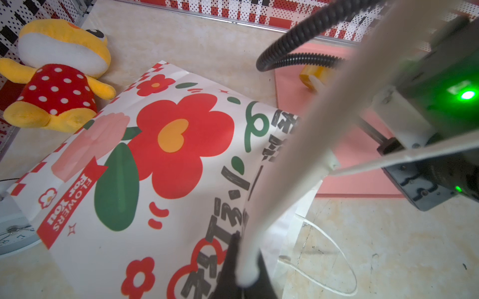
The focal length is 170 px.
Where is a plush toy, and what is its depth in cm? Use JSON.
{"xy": [63, 54], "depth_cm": 26.1}
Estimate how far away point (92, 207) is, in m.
0.151
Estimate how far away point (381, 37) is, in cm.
6.9
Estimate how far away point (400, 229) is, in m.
0.312
